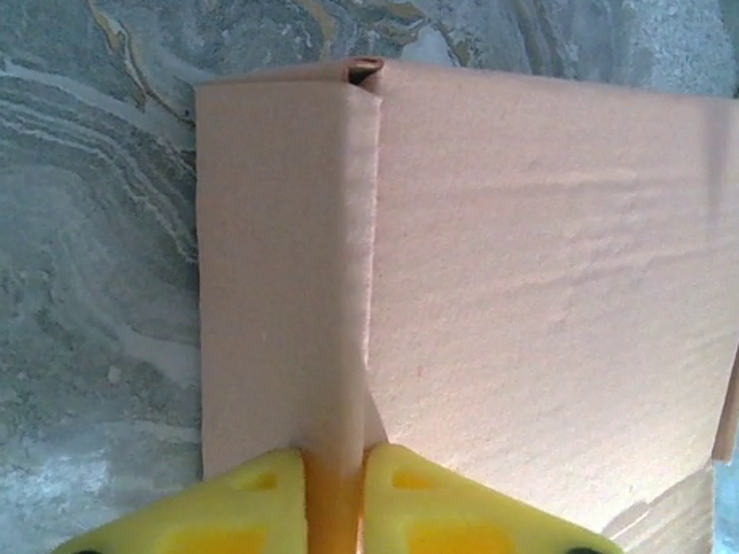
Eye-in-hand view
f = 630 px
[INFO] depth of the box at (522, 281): 4.3 inches.
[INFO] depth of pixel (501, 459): 4.7 inches.
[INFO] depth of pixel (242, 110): 3.6 inches.
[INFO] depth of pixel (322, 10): 4.6 inches.
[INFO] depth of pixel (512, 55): 6.2 inches.
